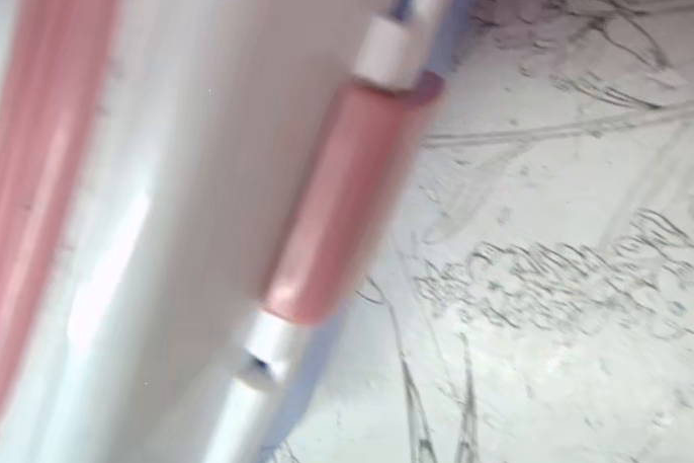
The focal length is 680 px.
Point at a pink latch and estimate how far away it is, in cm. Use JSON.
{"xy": [345, 202], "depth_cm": 13.1}
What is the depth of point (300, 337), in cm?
14.7
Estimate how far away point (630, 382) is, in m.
0.202
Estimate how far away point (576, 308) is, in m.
0.205
